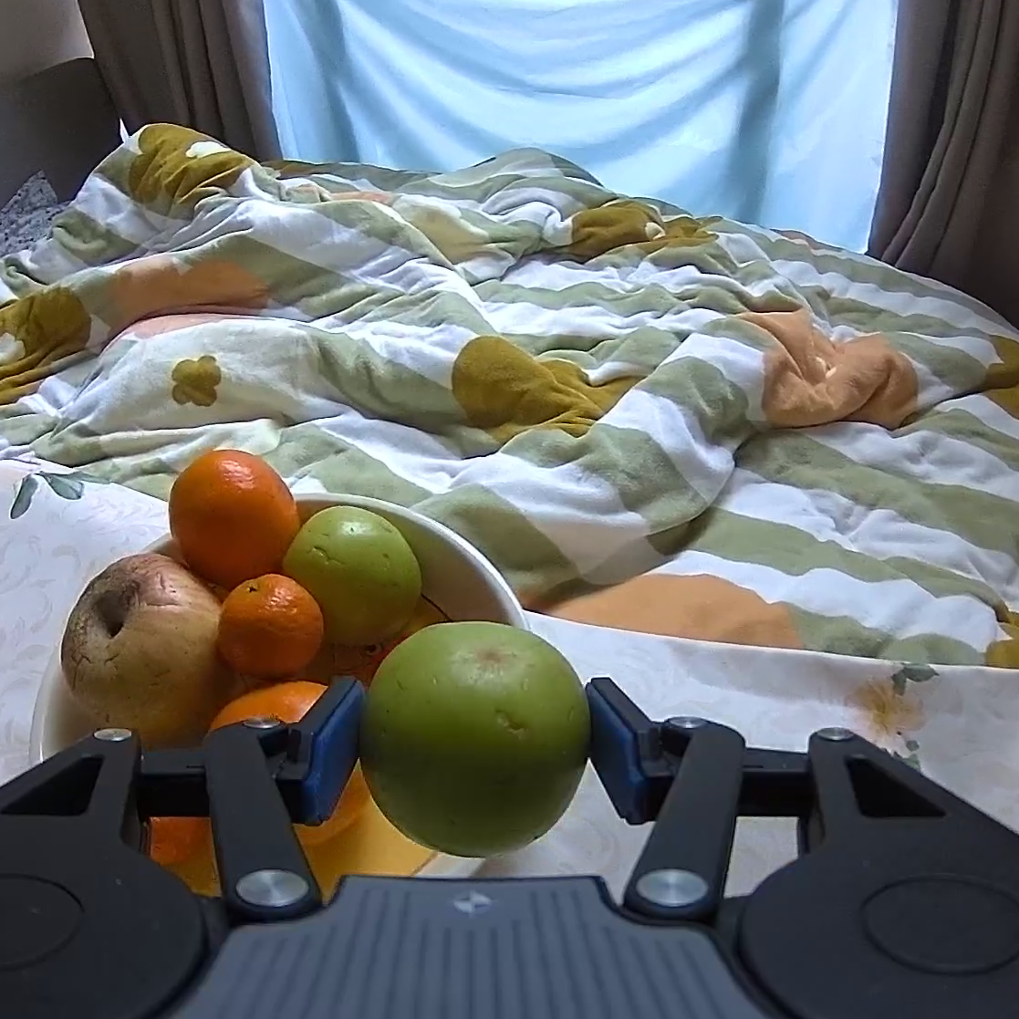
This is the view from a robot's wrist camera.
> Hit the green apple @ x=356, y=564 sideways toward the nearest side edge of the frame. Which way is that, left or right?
left
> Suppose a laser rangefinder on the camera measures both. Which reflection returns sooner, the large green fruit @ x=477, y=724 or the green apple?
the large green fruit
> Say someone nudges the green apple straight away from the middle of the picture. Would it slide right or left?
left
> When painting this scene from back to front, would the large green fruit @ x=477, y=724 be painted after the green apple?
yes
